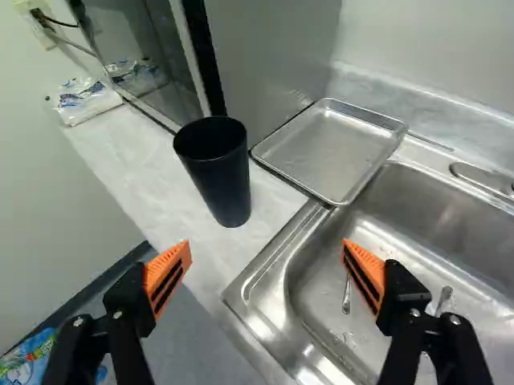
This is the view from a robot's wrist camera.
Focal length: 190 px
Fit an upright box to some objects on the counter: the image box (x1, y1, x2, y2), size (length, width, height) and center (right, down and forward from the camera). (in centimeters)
- black cup: [173, 116, 251, 228]; [9.1, 8.7, 17.2]; [-5.2, -1.8, 30.6] cm

